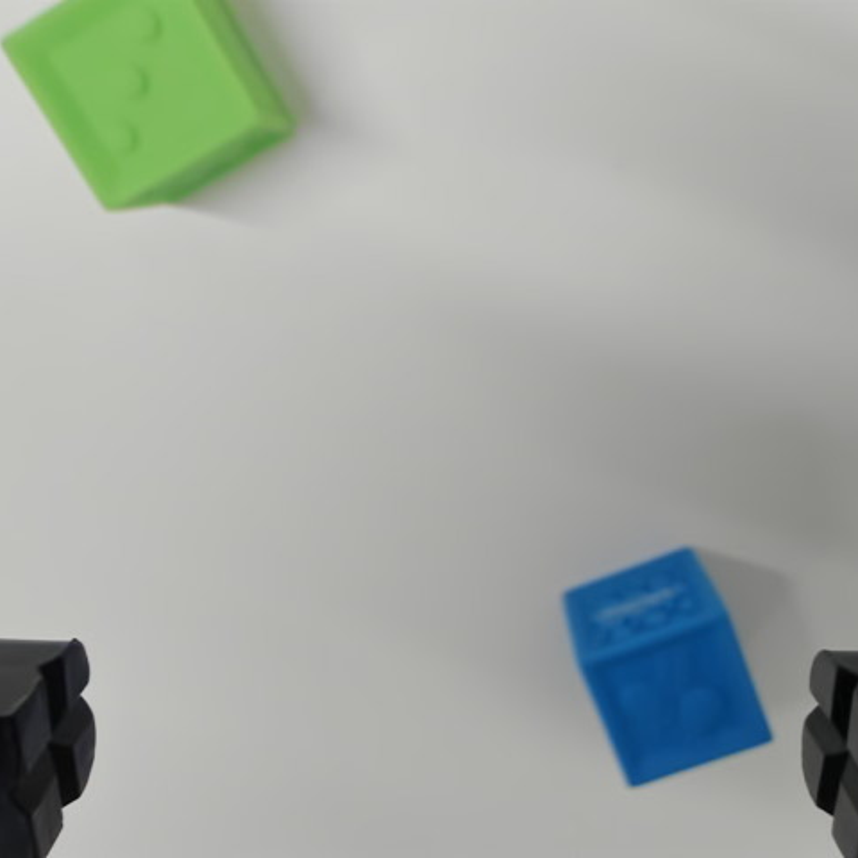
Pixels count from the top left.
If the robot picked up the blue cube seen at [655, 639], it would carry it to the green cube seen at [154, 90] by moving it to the left in the frame.
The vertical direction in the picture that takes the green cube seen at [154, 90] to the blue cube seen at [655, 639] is down.
